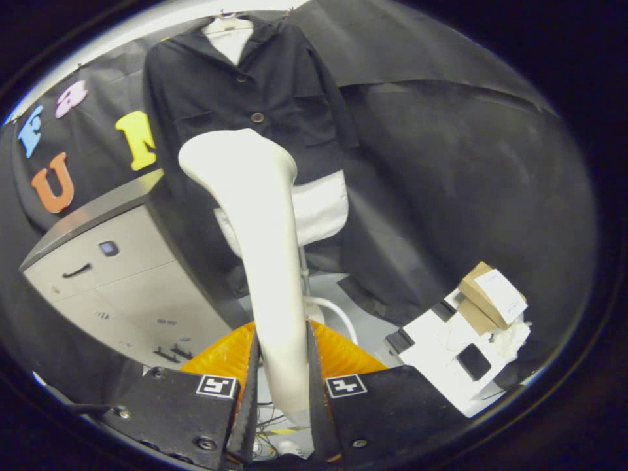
When you look at this photo, can you tell me which of the two, the spot at (x=353, y=131) or the dark jacket at (x=255, y=85), is positioned farther away from the camera that took it?
The spot at (x=353, y=131).
How far does the camera sit from the spot at (x=183, y=256)? Round it.
36cm.
The spot at (x=315, y=264) is it farther from camera than the spot at (x=149, y=341)? True or false?
True.
Nearer to camera: the spot at (x=157, y=310), or the spot at (x=384, y=206)?
The spot at (x=157, y=310).
How far from the camera would you say the spot at (x=385, y=100) is? Round it.
51cm.
How far from the dark jacket at (x=255, y=85) is the spot at (x=149, y=341)? Round it.
86cm.
